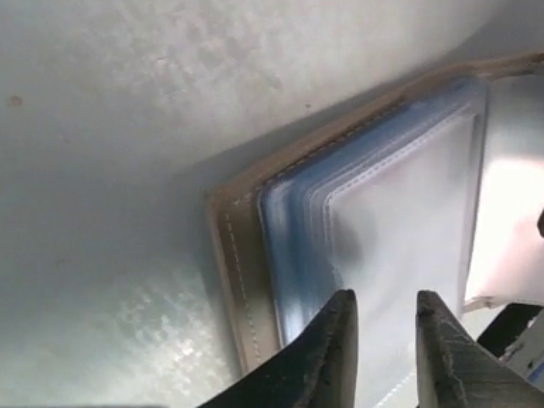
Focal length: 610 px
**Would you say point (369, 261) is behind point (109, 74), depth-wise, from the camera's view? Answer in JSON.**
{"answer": true}

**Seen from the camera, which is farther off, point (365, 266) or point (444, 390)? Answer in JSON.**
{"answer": "point (365, 266)"}

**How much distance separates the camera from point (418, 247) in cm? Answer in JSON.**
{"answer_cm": 16.4}

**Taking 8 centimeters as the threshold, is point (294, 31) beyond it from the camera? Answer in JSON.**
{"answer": true}

